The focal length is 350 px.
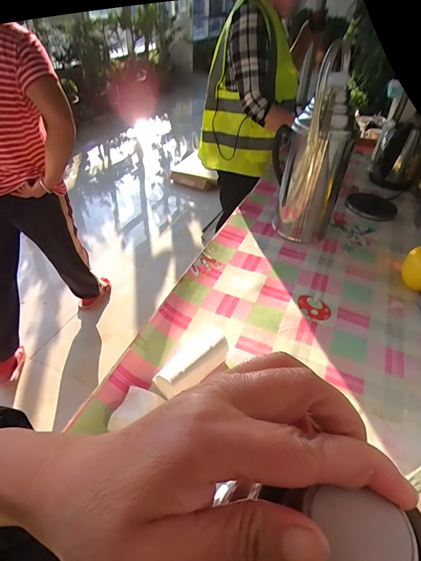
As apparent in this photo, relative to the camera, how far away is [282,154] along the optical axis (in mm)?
888

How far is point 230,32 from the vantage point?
114.0cm

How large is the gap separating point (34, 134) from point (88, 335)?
1.000 metres

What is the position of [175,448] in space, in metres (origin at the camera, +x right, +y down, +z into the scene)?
(-0.012, 0.060, 0.123)

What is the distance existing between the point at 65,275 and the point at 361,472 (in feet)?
5.602

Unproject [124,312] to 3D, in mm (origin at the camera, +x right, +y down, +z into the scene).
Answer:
(-481, 180, 1938)

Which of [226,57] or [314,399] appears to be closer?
[314,399]

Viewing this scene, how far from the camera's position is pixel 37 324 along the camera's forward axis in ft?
5.906

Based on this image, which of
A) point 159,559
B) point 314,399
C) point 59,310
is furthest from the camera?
point 59,310

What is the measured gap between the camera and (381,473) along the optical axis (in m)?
0.126

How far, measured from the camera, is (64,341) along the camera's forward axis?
5.713ft

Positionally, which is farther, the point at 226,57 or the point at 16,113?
the point at 226,57

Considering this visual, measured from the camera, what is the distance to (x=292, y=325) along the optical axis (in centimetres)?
70.8

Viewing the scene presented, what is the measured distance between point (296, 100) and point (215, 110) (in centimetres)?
31.2

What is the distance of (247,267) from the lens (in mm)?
835

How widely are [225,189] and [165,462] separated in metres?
1.477

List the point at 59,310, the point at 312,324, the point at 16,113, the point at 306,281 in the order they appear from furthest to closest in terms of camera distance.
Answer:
the point at 59,310, the point at 16,113, the point at 306,281, the point at 312,324

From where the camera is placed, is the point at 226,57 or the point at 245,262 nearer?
the point at 245,262

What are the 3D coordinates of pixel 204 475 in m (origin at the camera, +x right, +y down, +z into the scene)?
(-0.002, 0.067, 0.118)

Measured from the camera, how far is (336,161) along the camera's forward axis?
82.1 centimetres

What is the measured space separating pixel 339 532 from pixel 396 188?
1.370 meters

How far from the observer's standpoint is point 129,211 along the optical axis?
2757 millimetres

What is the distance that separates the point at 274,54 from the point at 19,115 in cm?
83.6
